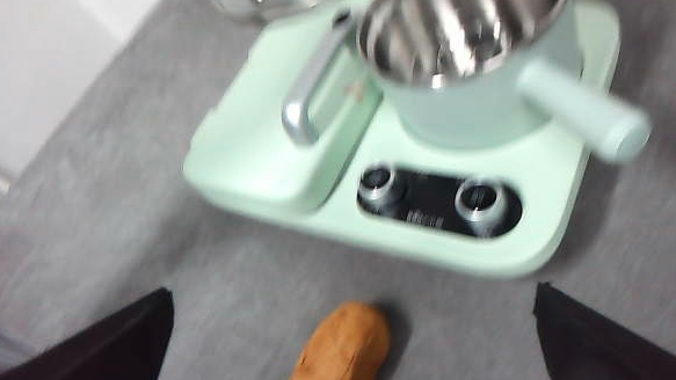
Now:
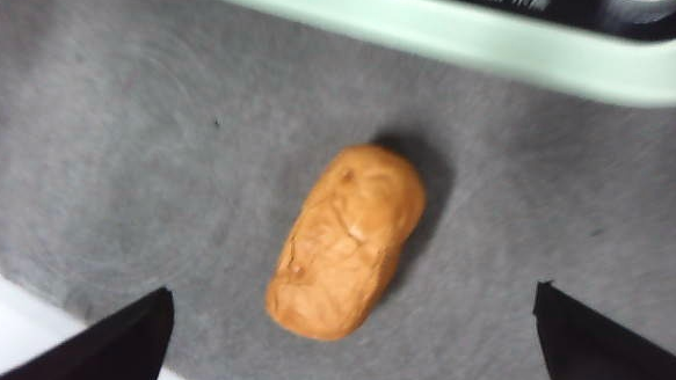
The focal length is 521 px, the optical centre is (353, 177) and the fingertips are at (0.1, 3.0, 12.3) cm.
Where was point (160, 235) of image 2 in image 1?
[227, 373]
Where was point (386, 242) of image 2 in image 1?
[359, 349]
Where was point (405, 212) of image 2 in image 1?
[372, 334]
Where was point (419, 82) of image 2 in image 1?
[395, 276]
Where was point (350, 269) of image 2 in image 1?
[336, 364]
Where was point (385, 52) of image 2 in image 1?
[376, 257]
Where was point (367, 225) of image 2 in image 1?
[348, 336]
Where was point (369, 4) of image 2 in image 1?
[363, 224]
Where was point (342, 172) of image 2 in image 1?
[340, 310]
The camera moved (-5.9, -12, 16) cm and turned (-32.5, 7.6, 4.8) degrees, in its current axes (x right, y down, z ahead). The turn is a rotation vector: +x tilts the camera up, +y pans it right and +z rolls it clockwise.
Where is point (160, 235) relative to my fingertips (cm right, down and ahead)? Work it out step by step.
In image 1: (227, 373)
Lens distortion: small
Corrected for the turn = (227, 373) rotated by (32.5, -7.6, -4.8) degrees = (162, 82)
Disparity in y = 82 − 235 = -153 px
Pixels from centre = 82 − 177 = -95 px
Depth = (focal length × move down − pixels from centre × move ahead) ÷ disparity = (521 × (-12) − (-95) × 16) ÷ (-153) = (-6252 − (-1520)) ÷ (-153) = -4732 ÷ (-153) = 30.9 cm
Right of the camera = (x − centre x) × depth ÷ focal length = (160 − 353) × 30.9 ÷ 521 = -11.4 cm
Down from the camera = (y − centre y) × depth ÷ focal length = (235 − 177) × 30.9 ÷ 521 = 3.4 cm
From the fingertips = (right, down, depth) − fingertips = (-11.4, 3.4, 30.9) − (0.1, 3.0, 12.3) = (-11.5, 0.4, 18.6) cm
If I closed now, would that point be between the fingertips? no
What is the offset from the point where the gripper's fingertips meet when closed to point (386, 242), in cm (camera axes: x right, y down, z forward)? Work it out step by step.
In image 1: (359, 349)
Lens distortion: small
Corrected for the turn = (359, 349) rotated by (32.5, -7.6, -4.8) degrees = (290, 47)
Disparity in y = 47 − 242 = -195 px
Pixels from centre = 47 − 177 = -130 px
Depth = (focal length × move down − pixels from centre × move ahead) ÷ disparity = (521 × (-12) − (-130) × 16) ÷ (-195) = (-6252 − (-2080)) ÷ (-195) = -4172 ÷ (-195) = 21.4 cm
Right of the camera = (x − centre x) × depth ÷ focal length = (386 − 353) × 21.4 ÷ 521 = 1.4 cm
Down from the camera = (y − centre y) × depth ÷ focal length = (242 − 177) × 21.4 ÷ 521 = 2.7 cm
From the fingertips = (right, down, depth) − fingertips = (1.4, 2.7, 21.4) − (0.1, 3.0, 12.3) = (1.3, -0.3, 9.1) cm
If I closed now, would that point be between the fingertips? no
